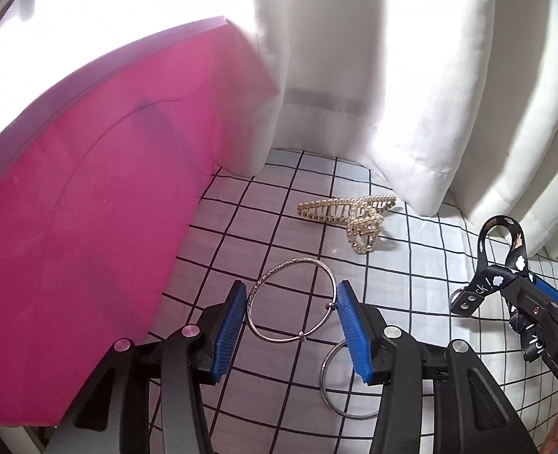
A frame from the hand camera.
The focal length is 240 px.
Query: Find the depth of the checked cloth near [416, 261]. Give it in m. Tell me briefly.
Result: Somewhere near 0.174m.
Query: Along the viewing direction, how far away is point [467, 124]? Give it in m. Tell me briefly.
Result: Roughly 0.153m.
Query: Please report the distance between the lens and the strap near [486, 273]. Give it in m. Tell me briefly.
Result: I'd say 0.117m.
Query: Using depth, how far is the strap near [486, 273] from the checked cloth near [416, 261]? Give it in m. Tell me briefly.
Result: Best guess: 0.064m.
